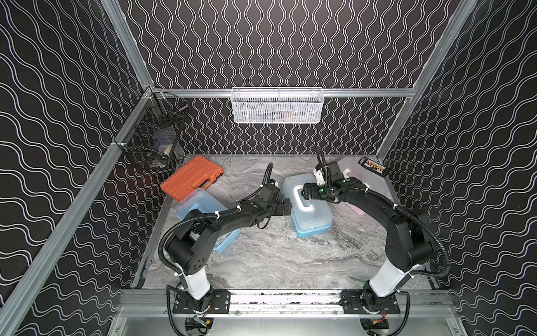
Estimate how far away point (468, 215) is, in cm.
69.2
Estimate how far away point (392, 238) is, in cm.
49.2
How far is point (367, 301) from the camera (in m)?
0.68
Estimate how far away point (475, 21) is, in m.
0.69
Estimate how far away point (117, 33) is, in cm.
75.1
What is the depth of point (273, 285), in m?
0.80
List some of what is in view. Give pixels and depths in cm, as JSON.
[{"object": "black bit set case", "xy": [370, 165], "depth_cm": 115.6}]
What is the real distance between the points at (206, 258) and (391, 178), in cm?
107.6
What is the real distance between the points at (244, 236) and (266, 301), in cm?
27.0
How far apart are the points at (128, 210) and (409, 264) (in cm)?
92.6
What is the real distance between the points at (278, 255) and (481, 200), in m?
0.70
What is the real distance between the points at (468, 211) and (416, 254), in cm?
39.4
